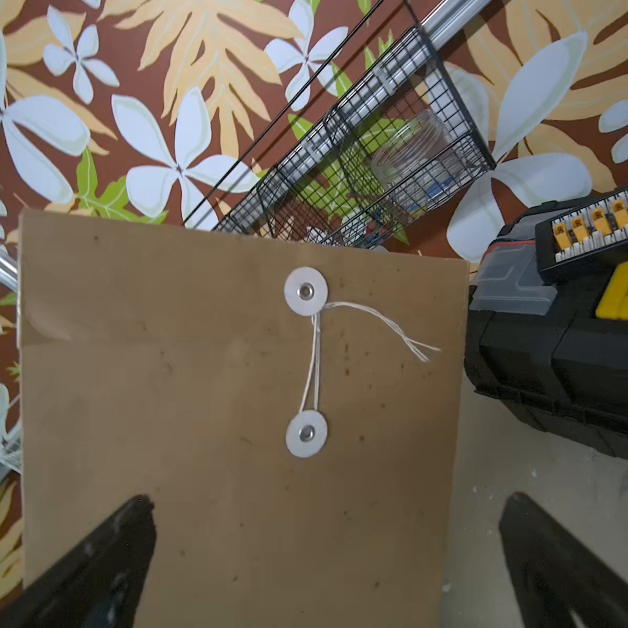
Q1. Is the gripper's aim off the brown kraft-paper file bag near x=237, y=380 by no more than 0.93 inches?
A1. No.

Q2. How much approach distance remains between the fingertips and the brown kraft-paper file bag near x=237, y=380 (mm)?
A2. 72 millimeters.

